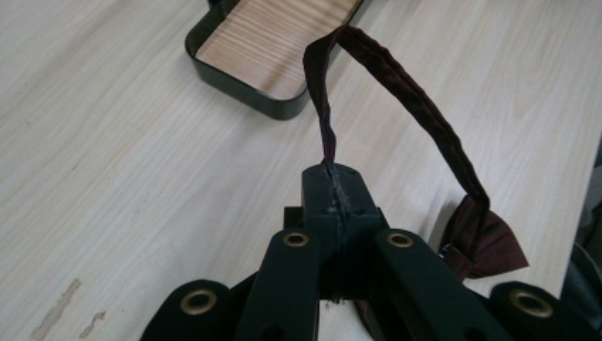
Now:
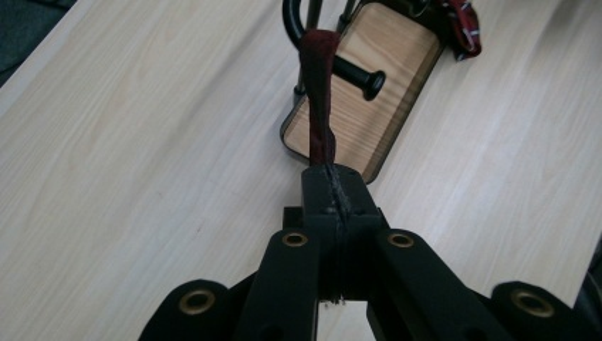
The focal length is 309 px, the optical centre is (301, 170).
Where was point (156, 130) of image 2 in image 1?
[38, 50]
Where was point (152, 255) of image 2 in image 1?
[3, 198]
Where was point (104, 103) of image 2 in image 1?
out of view
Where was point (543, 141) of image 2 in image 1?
[511, 73]
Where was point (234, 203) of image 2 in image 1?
[128, 135]
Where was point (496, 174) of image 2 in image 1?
[459, 107]
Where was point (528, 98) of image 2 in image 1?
[491, 30]
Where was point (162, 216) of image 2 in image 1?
[27, 150]
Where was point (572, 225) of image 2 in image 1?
[555, 165]
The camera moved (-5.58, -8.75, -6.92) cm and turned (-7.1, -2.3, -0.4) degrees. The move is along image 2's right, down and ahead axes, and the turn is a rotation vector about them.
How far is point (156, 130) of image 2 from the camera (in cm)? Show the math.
In image 1: (38, 50)
Lens distortion: small
Without the rotation = (38, 50) rotated by (7.1, 2.3, 0.4) degrees = (45, 7)
Shift in y = 7 − 130 = -123 px
Pixels from centre = 7 − 170 = -163 px
Depth = (focal length × move down − pixels from centre × move ahead) / shift = (309 × (-8.75) − (-163) × (-6.92)) / (-123) = (-2703.75 − 1127.96) / (-123) = -3831.71 / (-123) = 31.2 cm
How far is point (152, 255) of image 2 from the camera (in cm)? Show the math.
In image 1: (3, 198)
Lens distortion: small
Without the rotation = (3, 198) rotated by (7.1, 2.3, 0.4) degrees = (27, 157)
Shift in x = 27 − 152 = -125 px
Pixels from centre = 27 − 301 = -274 px
Depth = (focal length × move right − pixels from centre × move ahead) / shift = (309 × (-5.58) − (-274) × (-6.92)) / (-125) = (-1724.22 − 1896.08) / (-125) = -3620.3 / (-125) = 29.0 cm
